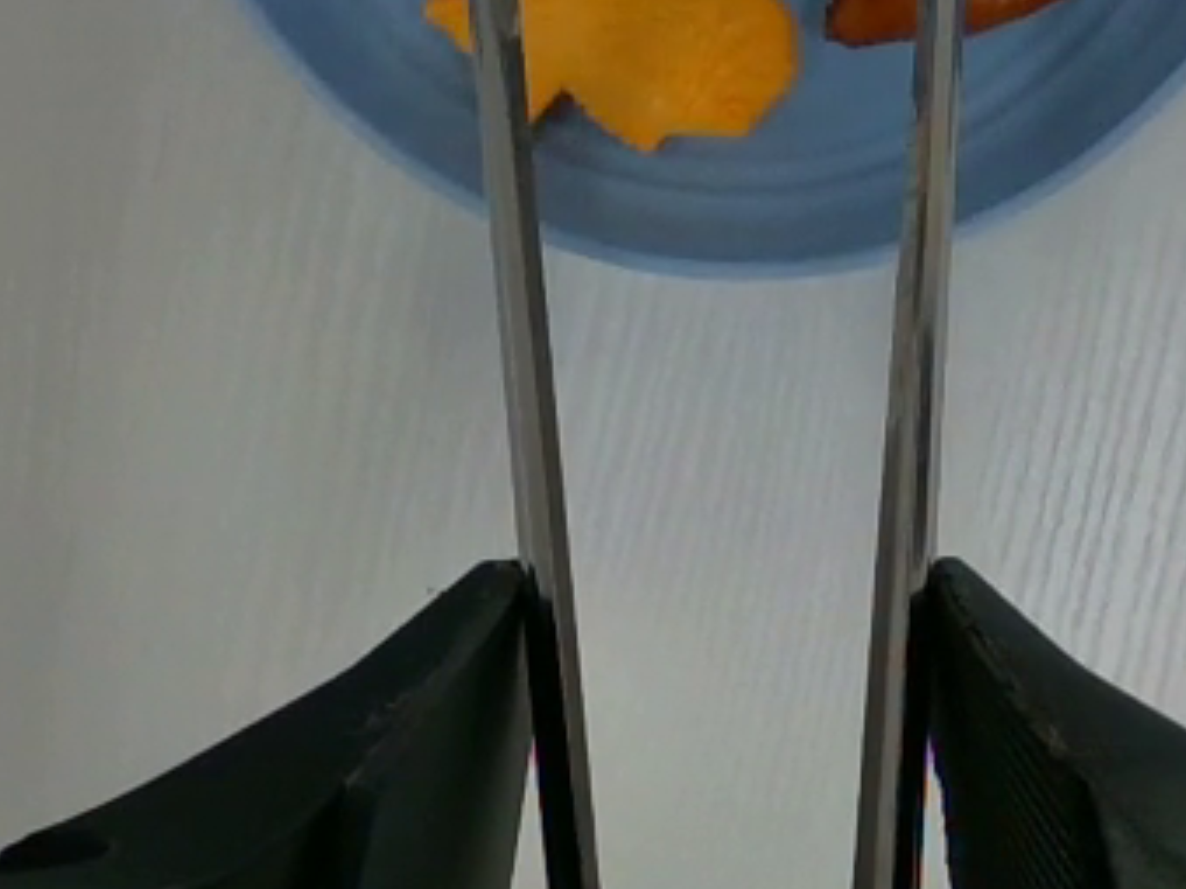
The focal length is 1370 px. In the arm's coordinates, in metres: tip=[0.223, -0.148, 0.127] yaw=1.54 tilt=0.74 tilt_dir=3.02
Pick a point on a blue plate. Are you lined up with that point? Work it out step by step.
Blue plate: pixel (274, 33)
Where the gripper would land if lowered vertically: (678, 437)
Error right in the picture ~ -0.066 m
Error up in the picture ~ 0.071 m
Picture right, in the arm's axes = (cos(yaw), sin(yaw)) = (cos(1.54), sin(1.54)) = (0.031, 1.000)
Picture up, in the arm's axes = (-sin(yaw), cos(yaw)) = (-1.000, 0.031)
Move = error right * picture right + error up * picture up = -0.066 * (0.031, 1.000) + 0.071 * (-1.000, 0.031) = (-0.073, -0.064) m
Goal = tip + move = (0.223, -0.148) + (-0.073, -0.064) = (0.150, -0.212) m
Distance to move = sqrt((-0.073)**2 + (-0.064)**2) = 0.097 m
Lined up (within 0.02 m)? 0.097 >= 0.02, so no
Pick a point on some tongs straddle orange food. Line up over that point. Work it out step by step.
Tongs straddle orange food: pixel (641, 40)
Where the gripper would land if lowered vertically: (678, 437)
Error right in the picture ~ -0.006 m
Error up in the picture ~ 0.071 m
Picture right, in the arm's axes = (cos(yaw), sin(yaw)) = (cos(1.54), sin(1.54)) = (0.031, 1.000)
Picture up, in the arm's axes = (-sin(yaw), cos(yaw)) = (-1.000, 0.031)
Move = error right * picture right + error up * picture up = -0.006 * (0.031, 1.000) + 0.071 * (-1.000, 0.031) = (-0.071, -0.004) m
Goal = tip + move = (0.223, -0.148) + (-0.071, -0.004) = (0.152, -0.152) m
Distance to move = sqrt((-0.071)**2 + (-0.004)**2) = 0.071 m
Lined up before moving (within 0.02 m)? 0.071 >= 0.02, so no
